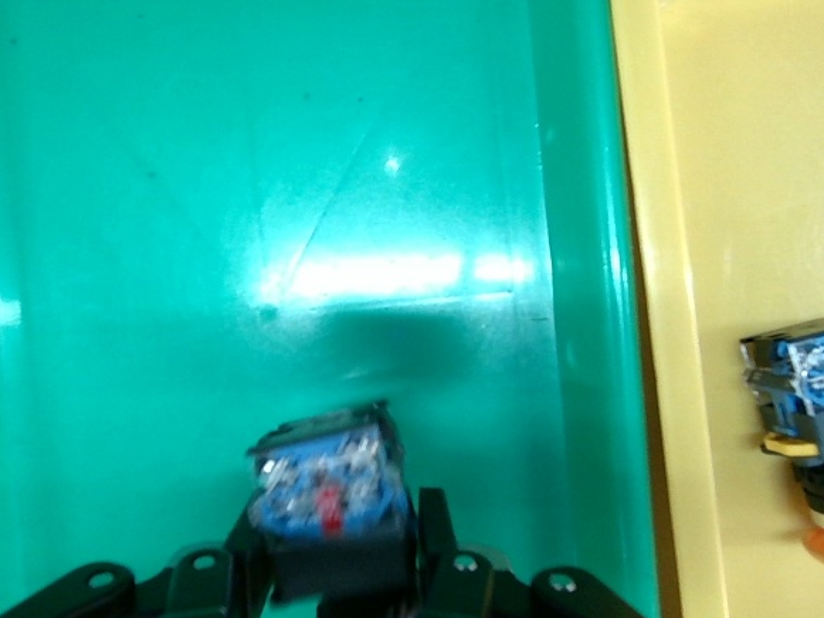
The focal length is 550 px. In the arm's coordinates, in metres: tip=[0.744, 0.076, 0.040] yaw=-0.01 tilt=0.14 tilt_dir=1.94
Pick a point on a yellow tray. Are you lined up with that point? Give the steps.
Yellow tray: at (729, 63)
Where the gripper would land: (351, 520)
Error right in the picture ~ 0.135 m
Error up in the picture ~ 0.150 m
Picture right, in the arm's axes = (cos(yaw), sin(yaw)) = (cos(-0.01), sin(-0.01)) = (1.000, -0.010)
Picture up, in the arm's axes = (-sin(yaw), cos(yaw)) = (0.010, 1.000)
Move = error right * picture right + error up * picture up = 0.135 * (1.000, -0.010) + 0.150 * (0.010, 1.000) = (0.137, 0.149) m
New position = tip + move = (0.744, 0.076) + (0.137, 0.149) = (0.881, 0.225) m
Length of the move = sqrt(0.137**2 + 0.149**2) = 0.202 m
Lined up (within 0.02 m)? 0.202 >= 0.02, so no
